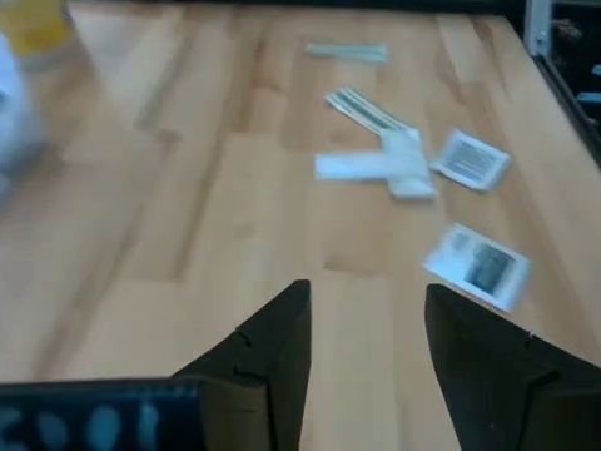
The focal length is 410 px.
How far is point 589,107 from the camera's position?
1.921ft

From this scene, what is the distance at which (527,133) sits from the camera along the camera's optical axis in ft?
1.159

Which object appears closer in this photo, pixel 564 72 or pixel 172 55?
pixel 172 55

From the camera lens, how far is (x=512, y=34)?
48.5 cm

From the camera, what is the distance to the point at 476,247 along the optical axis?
269 mm

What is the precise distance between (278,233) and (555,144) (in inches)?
10.23

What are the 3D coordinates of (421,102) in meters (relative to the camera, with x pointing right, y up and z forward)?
(0.119, 0.121, 0.389)

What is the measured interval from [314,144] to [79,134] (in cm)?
20.4

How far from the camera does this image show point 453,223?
0.933 feet

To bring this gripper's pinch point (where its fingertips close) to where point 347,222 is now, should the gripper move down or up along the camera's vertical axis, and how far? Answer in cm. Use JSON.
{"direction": "up", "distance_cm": 2.2}

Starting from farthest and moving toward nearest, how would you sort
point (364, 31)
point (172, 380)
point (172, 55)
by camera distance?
1. point (364, 31)
2. point (172, 55)
3. point (172, 380)

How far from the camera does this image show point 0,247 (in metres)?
0.286

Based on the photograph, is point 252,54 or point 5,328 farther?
point 252,54

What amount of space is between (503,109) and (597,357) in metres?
0.251

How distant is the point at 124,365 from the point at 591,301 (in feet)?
0.919

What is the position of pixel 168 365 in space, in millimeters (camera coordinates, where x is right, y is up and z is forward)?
(-72, -76, 227)

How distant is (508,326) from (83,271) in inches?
10.41

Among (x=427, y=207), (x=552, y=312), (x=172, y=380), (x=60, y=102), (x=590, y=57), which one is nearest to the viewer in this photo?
(x=172, y=380)

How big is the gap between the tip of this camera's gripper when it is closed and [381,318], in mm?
138

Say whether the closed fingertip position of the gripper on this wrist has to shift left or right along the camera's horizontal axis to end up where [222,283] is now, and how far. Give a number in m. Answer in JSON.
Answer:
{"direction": "left", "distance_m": 0.069}

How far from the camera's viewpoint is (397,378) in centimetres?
21.4

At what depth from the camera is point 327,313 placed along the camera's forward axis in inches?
9.54

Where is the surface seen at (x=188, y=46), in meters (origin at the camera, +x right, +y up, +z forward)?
(-0.125, 0.201, 0.468)

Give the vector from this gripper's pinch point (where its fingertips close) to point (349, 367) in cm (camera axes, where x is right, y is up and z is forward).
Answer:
(0.7, -5.8, 11.2)

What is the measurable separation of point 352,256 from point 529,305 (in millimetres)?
115

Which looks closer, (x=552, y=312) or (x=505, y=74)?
(x=552, y=312)

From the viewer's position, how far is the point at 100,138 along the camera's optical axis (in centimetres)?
36.2
